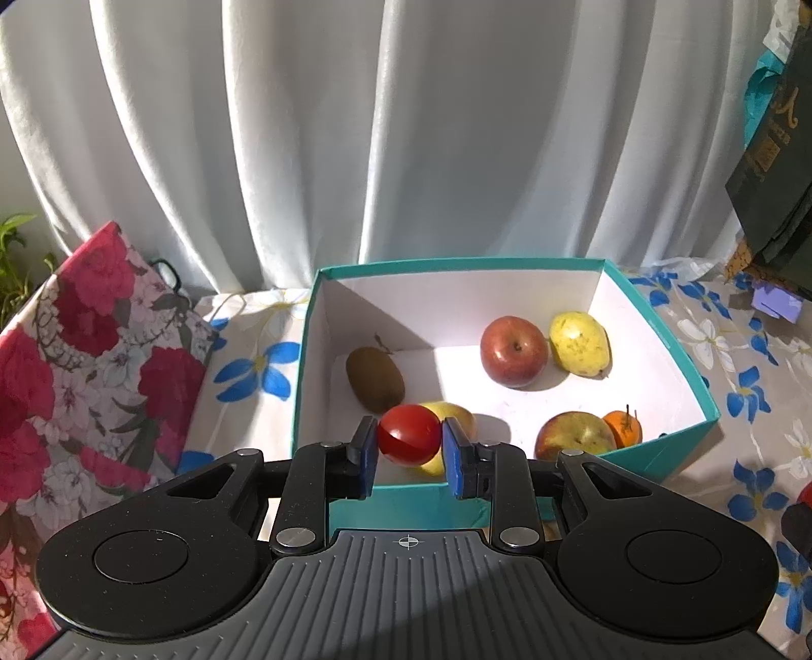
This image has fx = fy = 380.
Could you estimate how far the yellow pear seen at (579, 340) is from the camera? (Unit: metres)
It's about 0.340 metres away.
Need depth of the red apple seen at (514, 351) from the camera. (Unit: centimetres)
Approximately 33.4 centimetres.
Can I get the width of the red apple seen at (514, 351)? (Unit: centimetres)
That'd be about 6.5 centimetres.
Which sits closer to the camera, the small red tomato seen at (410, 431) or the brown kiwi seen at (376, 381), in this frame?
The small red tomato sits closer.
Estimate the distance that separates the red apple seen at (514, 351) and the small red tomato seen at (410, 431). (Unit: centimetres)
About 22.1 centimetres apart.
